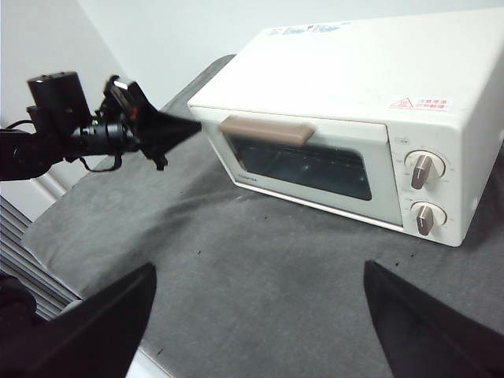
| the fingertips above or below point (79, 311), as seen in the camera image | Above |
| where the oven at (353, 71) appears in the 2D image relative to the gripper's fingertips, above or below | Above |
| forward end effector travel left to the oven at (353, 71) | 0.331 meters |
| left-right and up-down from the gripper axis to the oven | Right: 0.111 meters, up: 0.049 meters |
